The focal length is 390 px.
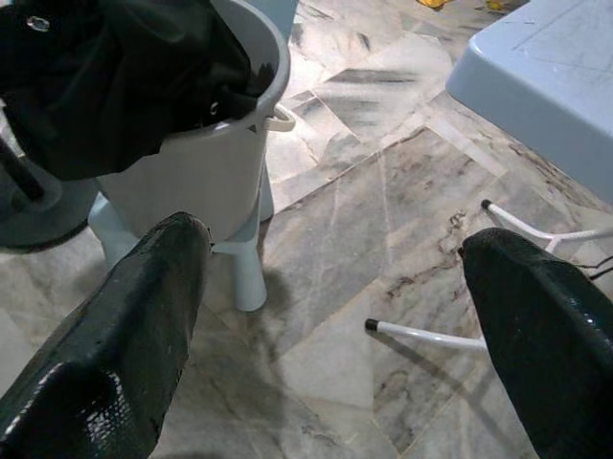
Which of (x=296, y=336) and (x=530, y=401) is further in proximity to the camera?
(x=296, y=336)

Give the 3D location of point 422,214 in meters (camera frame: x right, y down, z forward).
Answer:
(0.339, -0.040, 1.127)

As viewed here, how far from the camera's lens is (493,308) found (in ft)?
0.283

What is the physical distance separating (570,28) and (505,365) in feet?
1.265

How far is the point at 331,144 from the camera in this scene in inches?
48.41

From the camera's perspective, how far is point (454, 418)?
85.2 cm

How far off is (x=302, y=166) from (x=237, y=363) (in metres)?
0.595

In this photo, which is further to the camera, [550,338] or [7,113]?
[7,113]

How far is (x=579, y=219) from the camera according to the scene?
46.77 inches

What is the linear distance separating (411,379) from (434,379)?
55 mm

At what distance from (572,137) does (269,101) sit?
0.307m

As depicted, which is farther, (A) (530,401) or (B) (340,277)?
(B) (340,277)

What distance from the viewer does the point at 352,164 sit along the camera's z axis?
3.918ft

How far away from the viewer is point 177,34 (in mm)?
334

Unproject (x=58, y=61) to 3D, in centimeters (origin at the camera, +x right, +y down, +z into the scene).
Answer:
(-19.0, -12.8, 29.4)

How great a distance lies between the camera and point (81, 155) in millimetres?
318

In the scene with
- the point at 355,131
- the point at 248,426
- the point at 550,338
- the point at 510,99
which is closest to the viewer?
the point at 550,338

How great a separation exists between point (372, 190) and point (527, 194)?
19.98 inches

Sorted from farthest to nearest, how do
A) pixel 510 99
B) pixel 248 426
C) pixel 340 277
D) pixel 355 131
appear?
1. pixel 355 131
2. pixel 340 277
3. pixel 248 426
4. pixel 510 99

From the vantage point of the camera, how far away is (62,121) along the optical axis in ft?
0.973

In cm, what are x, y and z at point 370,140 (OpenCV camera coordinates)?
(20.7, -28.8, 125.9)

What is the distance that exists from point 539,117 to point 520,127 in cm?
1.5

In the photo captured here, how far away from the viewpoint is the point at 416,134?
130.0cm
